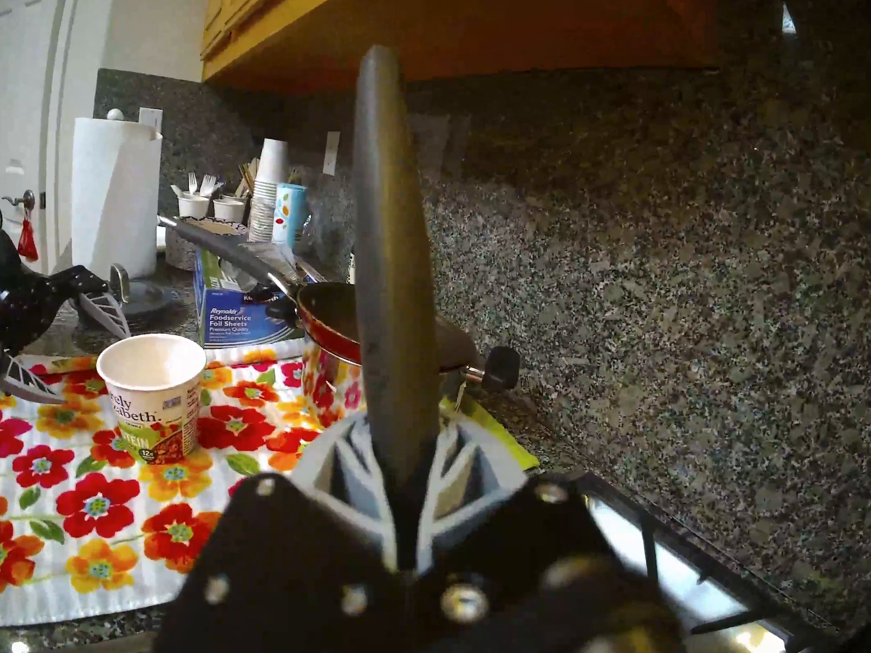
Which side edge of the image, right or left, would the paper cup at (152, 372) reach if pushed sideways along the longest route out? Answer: Right
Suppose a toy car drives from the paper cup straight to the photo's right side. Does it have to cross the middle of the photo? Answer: Yes
